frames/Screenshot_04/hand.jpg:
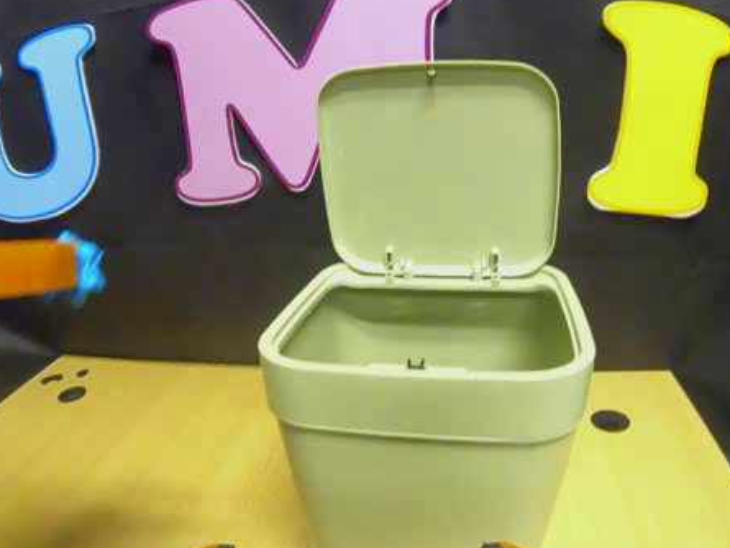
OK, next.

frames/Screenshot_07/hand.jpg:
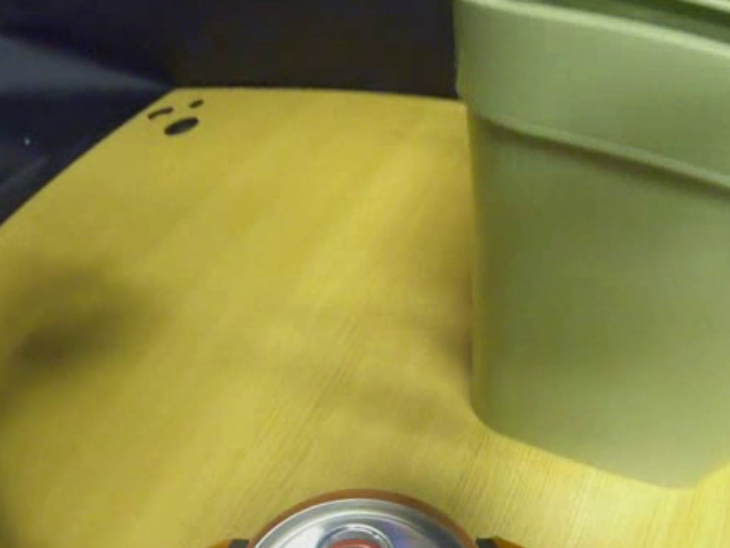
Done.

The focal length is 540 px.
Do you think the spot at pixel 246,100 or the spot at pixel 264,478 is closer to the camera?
spot at pixel 264,478

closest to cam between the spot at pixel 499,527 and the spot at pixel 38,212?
spot at pixel 499,527

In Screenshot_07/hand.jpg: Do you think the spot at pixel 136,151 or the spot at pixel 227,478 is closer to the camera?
spot at pixel 227,478

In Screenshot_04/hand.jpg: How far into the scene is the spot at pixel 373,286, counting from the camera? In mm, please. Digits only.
432

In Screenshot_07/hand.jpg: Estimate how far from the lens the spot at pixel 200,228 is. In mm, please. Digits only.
413

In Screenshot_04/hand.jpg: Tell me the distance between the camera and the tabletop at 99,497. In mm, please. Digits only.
496

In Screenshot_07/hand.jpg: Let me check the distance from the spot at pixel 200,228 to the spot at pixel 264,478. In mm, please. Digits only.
247

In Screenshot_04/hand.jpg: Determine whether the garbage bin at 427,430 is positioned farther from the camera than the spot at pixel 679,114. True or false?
false

